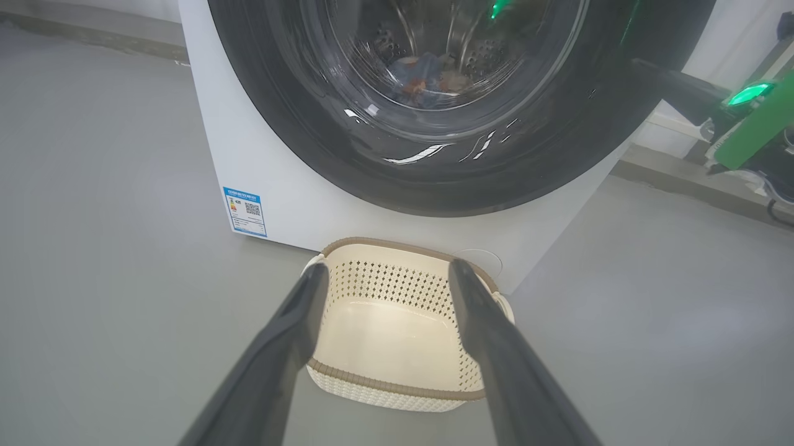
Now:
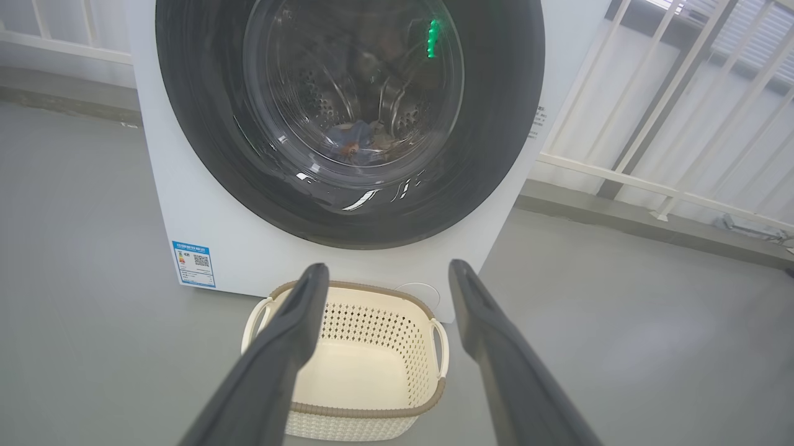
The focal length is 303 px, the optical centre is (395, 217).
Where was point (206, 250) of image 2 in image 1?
[257, 198]
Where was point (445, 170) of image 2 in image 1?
[538, 121]
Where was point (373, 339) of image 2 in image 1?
[425, 305]
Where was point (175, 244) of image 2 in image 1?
[226, 190]
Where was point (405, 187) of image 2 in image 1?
[485, 144]
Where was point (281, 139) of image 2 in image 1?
[336, 73]
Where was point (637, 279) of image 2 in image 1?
[724, 262]
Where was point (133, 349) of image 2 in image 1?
[190, 292]
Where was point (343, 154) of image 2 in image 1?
[406, 94]
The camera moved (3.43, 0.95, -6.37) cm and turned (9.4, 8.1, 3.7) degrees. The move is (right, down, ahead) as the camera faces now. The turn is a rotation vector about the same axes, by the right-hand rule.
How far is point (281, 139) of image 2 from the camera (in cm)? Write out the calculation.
Match in image 1: (336, 73)
Lens distortion: small
Corrected for the turn = (336, 73) rotated by (-9.4, -8.1, -3.7) degrees = (287, 131)
Disparity in y = 131 - 139 = -8 px, too small to triangulate
Depth by eye ≈ 45.0 cm
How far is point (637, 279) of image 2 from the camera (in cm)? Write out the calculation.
Match in image 1: (724, 262)
Lens distortion: too large to triangulate
Depth by eye ≈ 105.7 cm
